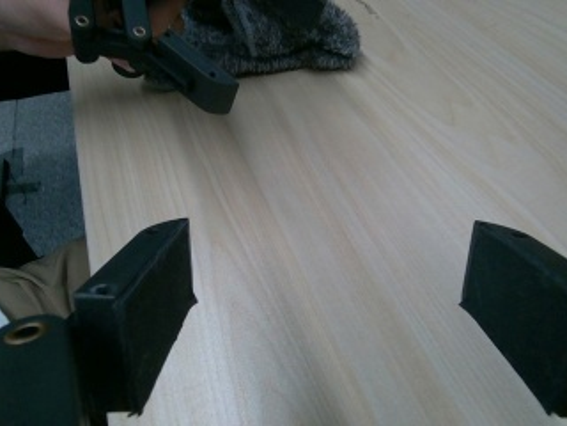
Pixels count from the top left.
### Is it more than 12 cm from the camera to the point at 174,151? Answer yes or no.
Yes.

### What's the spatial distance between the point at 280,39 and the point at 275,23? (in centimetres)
1

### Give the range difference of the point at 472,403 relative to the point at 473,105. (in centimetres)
-10

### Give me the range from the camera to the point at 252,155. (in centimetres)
25

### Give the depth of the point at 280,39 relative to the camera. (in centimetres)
28

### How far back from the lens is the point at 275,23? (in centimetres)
28

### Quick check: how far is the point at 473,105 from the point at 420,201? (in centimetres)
9

